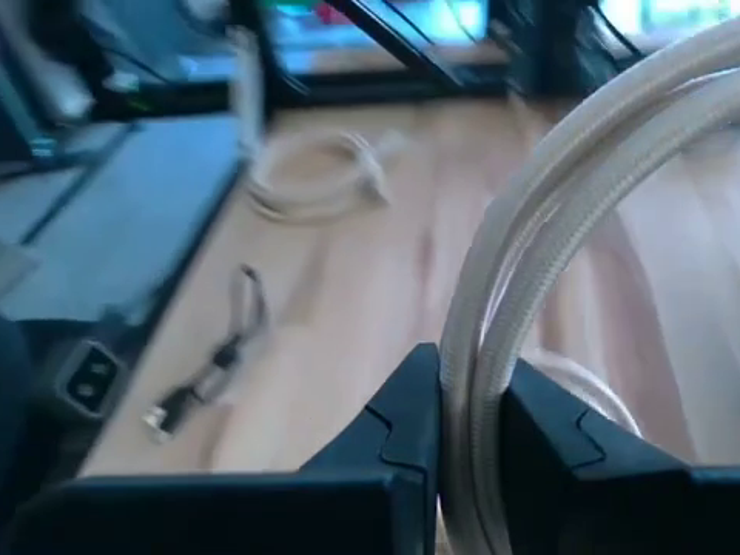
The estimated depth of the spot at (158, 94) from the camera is 73 centimetres.
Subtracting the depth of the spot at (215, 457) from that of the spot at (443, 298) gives 6 centimetres.
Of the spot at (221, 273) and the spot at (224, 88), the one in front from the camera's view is the spot at (221, 273).
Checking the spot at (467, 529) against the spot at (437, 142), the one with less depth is the spot at (467, 529).
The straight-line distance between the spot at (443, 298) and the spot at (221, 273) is 21 centimetres.
